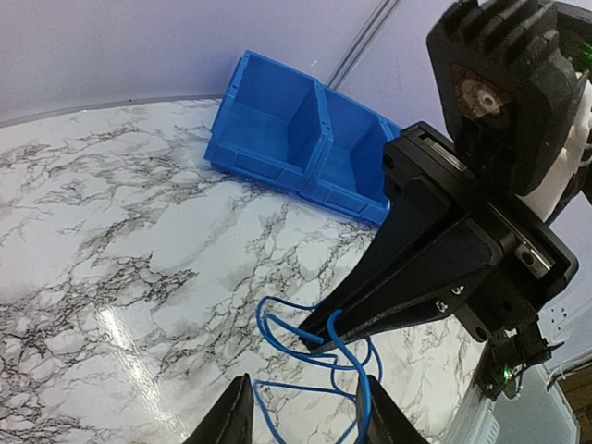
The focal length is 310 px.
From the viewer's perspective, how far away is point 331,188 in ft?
1.53

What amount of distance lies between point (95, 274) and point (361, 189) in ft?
1.53

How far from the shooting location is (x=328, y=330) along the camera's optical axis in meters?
0.11

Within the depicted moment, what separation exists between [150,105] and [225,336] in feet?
1.30

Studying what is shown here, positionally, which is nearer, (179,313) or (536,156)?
(536,156)

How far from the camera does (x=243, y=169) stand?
43.2 centimetres

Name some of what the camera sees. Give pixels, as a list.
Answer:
- blue cable [301,387]

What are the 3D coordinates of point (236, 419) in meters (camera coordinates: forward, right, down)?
(0.070, -0.017, 0.050)

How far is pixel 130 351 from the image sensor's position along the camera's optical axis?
0.821ft

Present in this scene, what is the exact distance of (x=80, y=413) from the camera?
0.19 metres

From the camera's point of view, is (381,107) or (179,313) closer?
(179,313)

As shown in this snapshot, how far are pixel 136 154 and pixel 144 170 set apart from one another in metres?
0.03

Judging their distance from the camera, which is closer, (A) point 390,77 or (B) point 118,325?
(B) point 118,325

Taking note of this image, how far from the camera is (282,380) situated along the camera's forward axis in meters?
0.31

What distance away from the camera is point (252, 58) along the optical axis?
50.9 centimetres

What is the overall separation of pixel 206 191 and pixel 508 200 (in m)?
0.38

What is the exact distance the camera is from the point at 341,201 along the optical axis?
0.49 meters

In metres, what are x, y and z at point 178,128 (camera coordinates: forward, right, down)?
(0.461, -0.200, -0.162)
